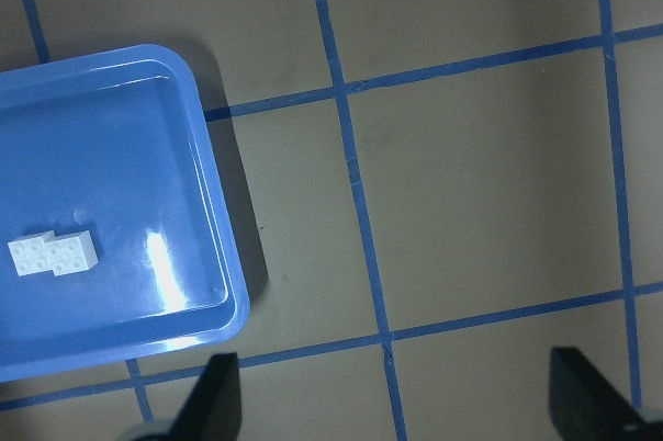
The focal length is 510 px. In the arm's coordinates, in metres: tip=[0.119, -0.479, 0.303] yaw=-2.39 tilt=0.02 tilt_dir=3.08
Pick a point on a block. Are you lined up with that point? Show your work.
Block: pixel (27, 249)
Where the gripper would land: (363, 198)
Gap right in the image ~ -0.299 m
Gap up in the image ~ -0.034 m
Image right, in the arm's axes = (cos(yaw), sin(yaw)) = (cos(-2.39), sin(-2.39)) = (-0.731, -0.683)
Image up, in the arm's axes = (-sin(yaw), cos(yaw)) = (0.683, -0.731)
Move = gap right * image right + gap up * image up = -0.299 * (-0.731, -0.683) + (-0.034) * (0.683, -0.731) = (0.195, 0.229) m
Target = tip + move = (0.119, -0.479) + (0.195, 0.229) = (0.314, -0.250) m
Length of the move = sqrt(0.195**2 + 0.229**2) = 0.301 m
Lined up (within 0.02 m)? 0.301 >= 0.02, so no
